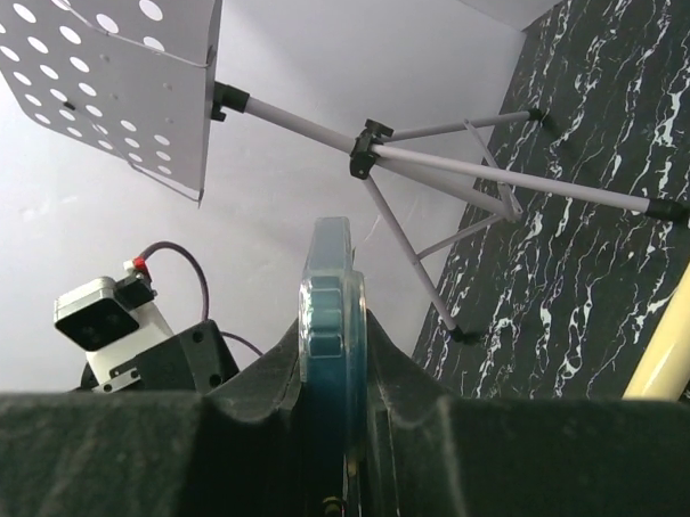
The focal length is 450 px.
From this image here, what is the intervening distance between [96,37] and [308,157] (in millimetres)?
438

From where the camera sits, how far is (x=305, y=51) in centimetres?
81.2

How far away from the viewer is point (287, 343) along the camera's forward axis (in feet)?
0.36

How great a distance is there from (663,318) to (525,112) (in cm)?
43.3

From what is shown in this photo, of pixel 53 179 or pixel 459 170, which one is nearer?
pixel 459 170

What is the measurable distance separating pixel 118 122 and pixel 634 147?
0.61 m

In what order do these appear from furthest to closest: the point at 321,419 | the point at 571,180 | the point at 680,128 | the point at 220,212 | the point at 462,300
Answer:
the point at 220,212
the point at 462,300
the point at 571,180
the point at 680,128
the point at 321,419

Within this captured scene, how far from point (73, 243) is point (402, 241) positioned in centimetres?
57.2

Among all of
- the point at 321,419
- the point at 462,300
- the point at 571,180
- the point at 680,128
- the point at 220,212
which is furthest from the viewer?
the point at 220,212

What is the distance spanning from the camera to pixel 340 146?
21.21 inches

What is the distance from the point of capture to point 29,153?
0.74 metres

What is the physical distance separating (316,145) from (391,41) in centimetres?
24.2

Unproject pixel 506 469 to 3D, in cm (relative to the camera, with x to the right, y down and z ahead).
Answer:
(1.1, 1.5, 3.1)

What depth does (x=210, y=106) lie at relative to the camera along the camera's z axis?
46.0 cm

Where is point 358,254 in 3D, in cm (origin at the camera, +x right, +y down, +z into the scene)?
(2.6, -0.7, 85.6)

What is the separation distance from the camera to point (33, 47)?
18.41 inches

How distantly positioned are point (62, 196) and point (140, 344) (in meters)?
0.58

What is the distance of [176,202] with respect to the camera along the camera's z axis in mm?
791

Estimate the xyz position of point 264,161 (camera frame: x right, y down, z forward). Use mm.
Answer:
(-147, -177, 812)

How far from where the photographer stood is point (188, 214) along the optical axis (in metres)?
0.80

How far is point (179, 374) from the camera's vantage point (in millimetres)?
288

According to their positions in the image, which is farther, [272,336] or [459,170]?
[272,336]
